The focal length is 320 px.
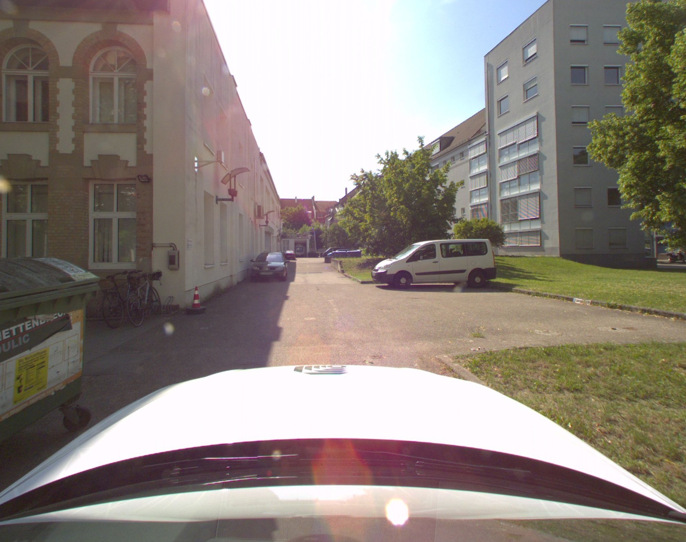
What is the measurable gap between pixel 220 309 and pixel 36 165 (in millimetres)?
5671

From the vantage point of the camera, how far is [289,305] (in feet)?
28.5

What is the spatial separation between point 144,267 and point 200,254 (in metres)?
1.55

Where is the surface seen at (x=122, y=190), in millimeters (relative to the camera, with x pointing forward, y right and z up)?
(8041, -5947, 2135)

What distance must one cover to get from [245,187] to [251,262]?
13.6 feet

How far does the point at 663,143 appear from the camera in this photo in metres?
10.7

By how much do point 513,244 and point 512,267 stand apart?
1213 centimetres

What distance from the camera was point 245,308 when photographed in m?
8.09

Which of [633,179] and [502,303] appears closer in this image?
[502,303]

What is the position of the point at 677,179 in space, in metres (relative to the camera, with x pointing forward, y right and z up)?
(11.59, 11.10, 3.09)

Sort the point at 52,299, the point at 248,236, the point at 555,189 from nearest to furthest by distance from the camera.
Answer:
the point at 52,299, the point at 248,236, the point at 555,189

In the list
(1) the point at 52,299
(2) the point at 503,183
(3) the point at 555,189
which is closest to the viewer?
(1) the point at 52,299

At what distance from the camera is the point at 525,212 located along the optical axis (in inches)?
1113

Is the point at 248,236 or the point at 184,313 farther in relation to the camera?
the point at 248,236

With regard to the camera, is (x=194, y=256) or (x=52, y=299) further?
(x=194, y=256)

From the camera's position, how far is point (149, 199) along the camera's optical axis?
24.8 feet

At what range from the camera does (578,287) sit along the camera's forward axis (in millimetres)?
12064

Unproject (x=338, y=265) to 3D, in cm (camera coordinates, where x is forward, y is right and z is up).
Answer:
(2320, -43, 46)

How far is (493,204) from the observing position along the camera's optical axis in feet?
105

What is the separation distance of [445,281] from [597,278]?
26.1ft

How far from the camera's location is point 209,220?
10255 millimetres

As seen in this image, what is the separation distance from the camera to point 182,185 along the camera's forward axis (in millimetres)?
7540

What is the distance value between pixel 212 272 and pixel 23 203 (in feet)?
17.1
